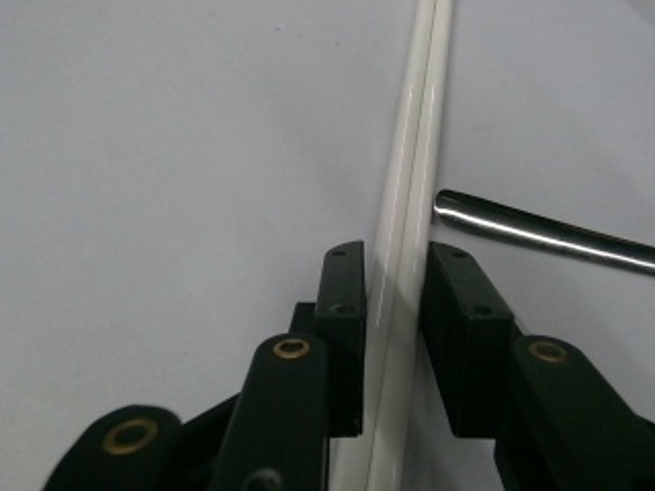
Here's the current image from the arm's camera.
How far back from the lens is pixel (x=375, y=181)?
A: 53 cm
B: 25 cm
C: 6 cm
D: 12 cm
-> D
From the camera's point of view, is pixel (x=639, y=209) or pixel (x=177, y=46) farther away?
A: pixel (x=639, y=209)
B: pixel (x=177, y=46)
-> B
Depth to pixel (x=426, y=183), please.
A: 12 cm
B: 4 cm
C: 7 cm
D: 20 cm
-> A
What's the camera depth reading for pixel (x=238, y=301)?
A: 24 cm
B: 5 cm
C: 11 cm
D: 2 cm
-> C
i need the depth for pixel (x=181, y=164)
A: 23 cm
B: 13 cm
-> B
Not the pixel distance, the real one: how far is pixel (x=426, y=183) from pixel (x=539, y=311)?
A: 4 cm
B: 3 cm
C: 2 cm
D: 7 cm
-> A
Is pixel (x=539, y=311) less than 22 cm from the camera?
A: Yes
B: No
-> A
